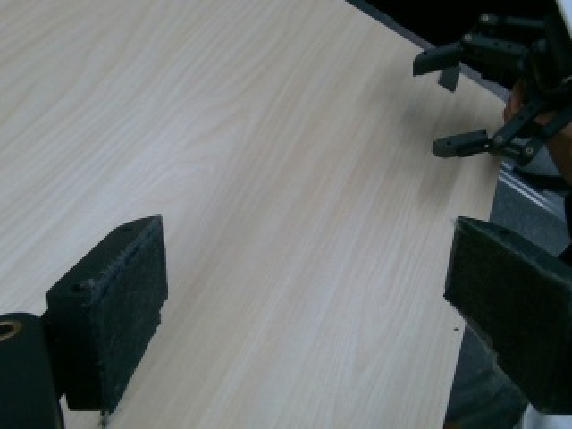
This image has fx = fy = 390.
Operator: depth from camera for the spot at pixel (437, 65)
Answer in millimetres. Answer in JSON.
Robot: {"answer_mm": 351}
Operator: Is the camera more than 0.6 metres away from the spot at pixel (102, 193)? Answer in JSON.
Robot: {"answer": false}
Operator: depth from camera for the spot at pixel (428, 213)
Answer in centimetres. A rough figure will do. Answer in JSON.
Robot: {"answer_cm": 34}
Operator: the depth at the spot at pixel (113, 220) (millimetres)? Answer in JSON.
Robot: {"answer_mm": 256}
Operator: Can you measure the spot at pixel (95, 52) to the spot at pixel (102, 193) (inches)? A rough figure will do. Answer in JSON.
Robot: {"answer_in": 5}
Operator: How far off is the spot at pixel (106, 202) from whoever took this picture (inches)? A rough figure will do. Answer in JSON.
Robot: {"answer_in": 10}
